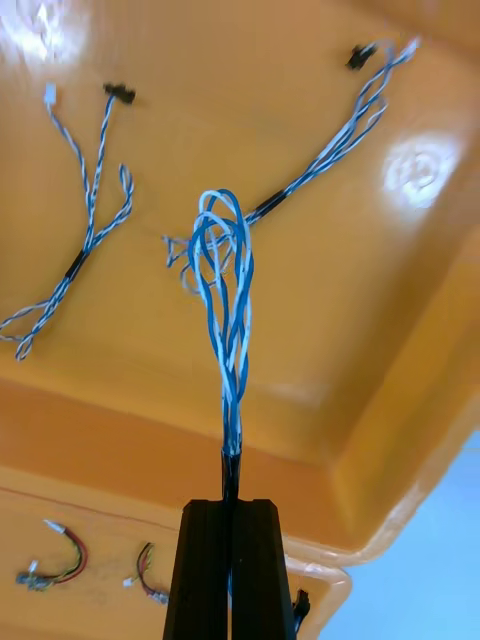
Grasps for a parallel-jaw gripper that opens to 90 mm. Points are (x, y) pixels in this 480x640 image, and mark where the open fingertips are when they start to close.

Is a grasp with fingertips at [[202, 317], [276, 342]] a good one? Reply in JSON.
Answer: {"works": true}

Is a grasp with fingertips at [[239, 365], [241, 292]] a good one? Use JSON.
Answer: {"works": false, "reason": "finger_hits_object"}

